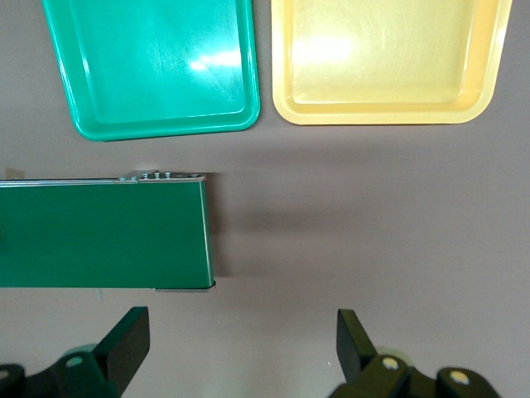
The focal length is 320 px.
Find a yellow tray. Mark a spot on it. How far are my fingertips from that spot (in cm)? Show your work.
Where the fingertips would meet: at (246, 317), depth ≈ 16.4 cm
Yellow tray: at (381, 57), depth ≈ 40.0 cm
Forward = object depth - fingertip depth = 40.0 - 16.4 = 23.6 cm
Right of the fingertips ≈ 15.4 cm
Down from the fingertips ≈ -23.9 cm
Straight-line distance = sqrt(forward^2 + right^2 + down^2) = sqrt(23.6^2 + 15.4^2 + (-23.9)^2) = 37.0 cm
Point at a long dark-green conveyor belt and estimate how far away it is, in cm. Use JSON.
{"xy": [98, 231], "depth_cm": 42.0}
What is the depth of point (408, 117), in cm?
40.0
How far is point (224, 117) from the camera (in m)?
0.428
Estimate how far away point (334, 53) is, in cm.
40.1
